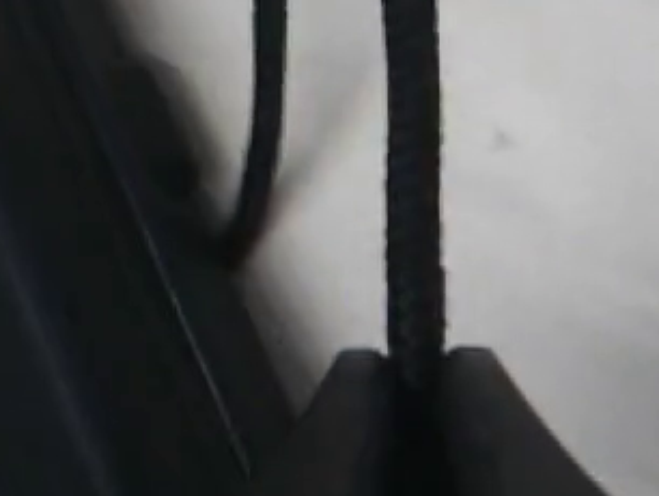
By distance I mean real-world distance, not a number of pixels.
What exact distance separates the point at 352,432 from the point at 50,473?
89mm

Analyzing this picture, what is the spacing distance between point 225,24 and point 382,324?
2.88 inches

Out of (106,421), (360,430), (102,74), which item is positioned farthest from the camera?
(102,74)

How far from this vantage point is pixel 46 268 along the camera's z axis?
0.585ft

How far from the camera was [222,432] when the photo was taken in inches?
7.27

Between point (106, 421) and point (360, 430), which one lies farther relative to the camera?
point (106, 421)

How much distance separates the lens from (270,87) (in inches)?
8.17

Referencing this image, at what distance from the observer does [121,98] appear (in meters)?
0.206

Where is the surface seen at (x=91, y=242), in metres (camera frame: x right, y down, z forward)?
(-0.040, -0.001, 0.183)

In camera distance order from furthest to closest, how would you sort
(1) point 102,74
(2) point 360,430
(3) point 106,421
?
(1) point 102,74 > (3) point 106,421 > (2) point 360,430

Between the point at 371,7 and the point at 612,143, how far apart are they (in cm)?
5.7

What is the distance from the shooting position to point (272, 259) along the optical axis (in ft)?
0.734

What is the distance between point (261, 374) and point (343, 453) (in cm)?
10.5

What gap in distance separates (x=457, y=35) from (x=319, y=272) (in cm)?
5.6

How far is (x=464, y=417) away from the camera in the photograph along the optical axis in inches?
4.06

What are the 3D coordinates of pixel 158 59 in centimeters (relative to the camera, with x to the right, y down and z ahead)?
(-3.8, -4.2, 23.6)

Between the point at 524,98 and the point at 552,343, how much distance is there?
0.047 m

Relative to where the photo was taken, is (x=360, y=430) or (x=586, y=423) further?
(x=586, y=423)

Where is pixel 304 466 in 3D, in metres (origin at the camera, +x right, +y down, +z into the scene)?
(-0.002, 0.019, 0.096)

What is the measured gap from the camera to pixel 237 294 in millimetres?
212

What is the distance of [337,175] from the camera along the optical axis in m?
0.217

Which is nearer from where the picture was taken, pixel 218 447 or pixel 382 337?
pixel 218 447

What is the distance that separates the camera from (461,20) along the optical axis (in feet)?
0.673
